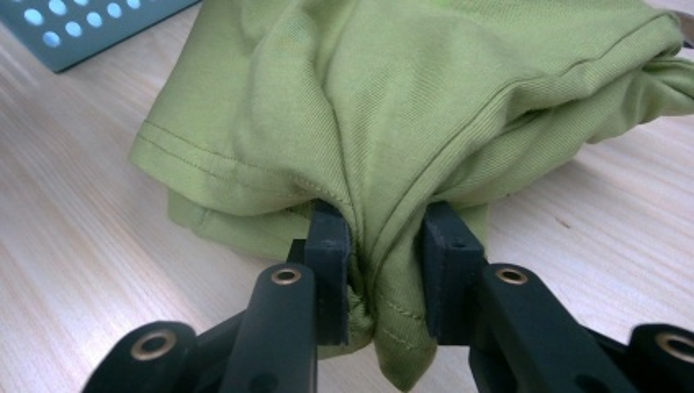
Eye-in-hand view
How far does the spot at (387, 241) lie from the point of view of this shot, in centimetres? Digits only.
8.2
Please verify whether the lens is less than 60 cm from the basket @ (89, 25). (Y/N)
Y.
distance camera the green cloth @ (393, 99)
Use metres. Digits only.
0.094
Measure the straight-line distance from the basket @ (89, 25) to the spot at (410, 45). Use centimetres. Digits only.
25.2
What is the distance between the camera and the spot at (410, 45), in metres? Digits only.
0.111
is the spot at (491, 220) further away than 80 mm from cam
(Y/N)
Y.
